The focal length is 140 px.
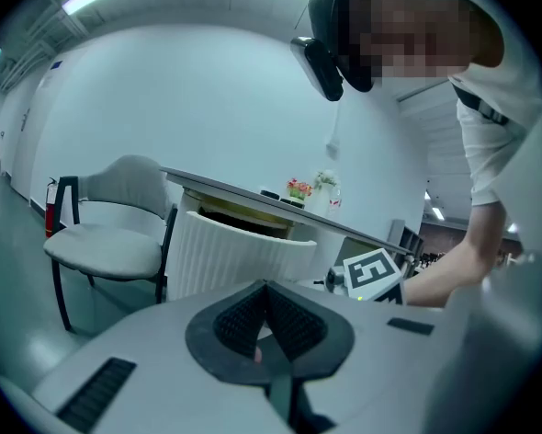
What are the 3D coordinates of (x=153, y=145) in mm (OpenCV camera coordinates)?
(-716, -436, 624)

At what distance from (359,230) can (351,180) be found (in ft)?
1.45

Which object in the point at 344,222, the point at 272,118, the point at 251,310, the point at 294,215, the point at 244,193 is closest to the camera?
the point at 251,310

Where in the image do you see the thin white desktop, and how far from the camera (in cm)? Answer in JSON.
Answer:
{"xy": [228, 193], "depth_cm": 21.4}

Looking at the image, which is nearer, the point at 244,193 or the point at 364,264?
the point at 364,264

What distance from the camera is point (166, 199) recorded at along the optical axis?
1.999 ft

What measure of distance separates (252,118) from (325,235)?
93.8 cm

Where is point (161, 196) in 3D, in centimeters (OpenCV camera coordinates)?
(-57.6, -10.6, 60.1)

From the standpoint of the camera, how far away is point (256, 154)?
0.81m

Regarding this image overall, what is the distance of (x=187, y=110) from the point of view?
64.5 cm

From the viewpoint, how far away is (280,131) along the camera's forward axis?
2.701ft

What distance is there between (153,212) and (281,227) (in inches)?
27.43

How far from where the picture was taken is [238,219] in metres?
0.31

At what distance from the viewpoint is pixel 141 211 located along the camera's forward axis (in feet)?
2.07

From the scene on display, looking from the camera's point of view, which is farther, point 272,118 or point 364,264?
point 272,118

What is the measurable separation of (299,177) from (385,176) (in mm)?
1000

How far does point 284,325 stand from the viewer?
0.271 ft

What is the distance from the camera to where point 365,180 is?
1.07 m
